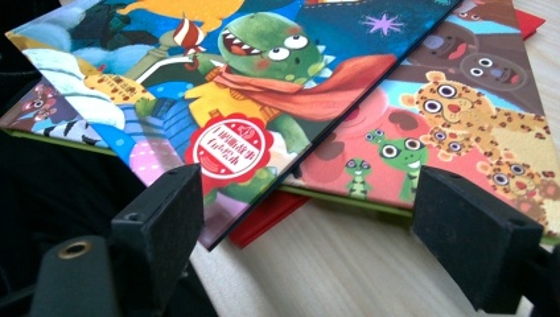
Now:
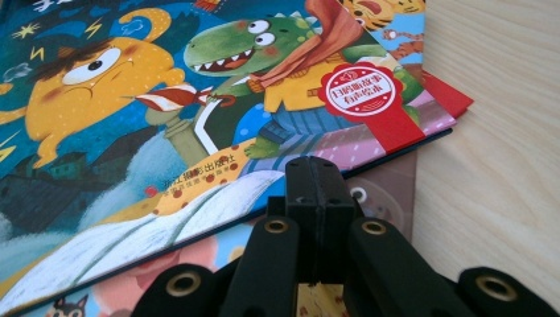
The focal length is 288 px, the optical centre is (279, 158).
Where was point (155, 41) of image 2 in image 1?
out of view
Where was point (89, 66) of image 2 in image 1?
out of view
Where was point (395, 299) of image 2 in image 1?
on the gripper
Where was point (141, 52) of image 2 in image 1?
out of view
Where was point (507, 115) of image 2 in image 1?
out of view
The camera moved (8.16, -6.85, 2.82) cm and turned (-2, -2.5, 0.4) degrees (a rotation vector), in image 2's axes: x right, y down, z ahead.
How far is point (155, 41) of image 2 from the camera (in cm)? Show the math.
In image 1: out of view, so can't triangulate
Depth by eye ~ 17.3 cm
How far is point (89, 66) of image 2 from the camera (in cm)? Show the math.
In image 1: out of view, so can't triangulate
Depth by eye ~ 16.9 cm
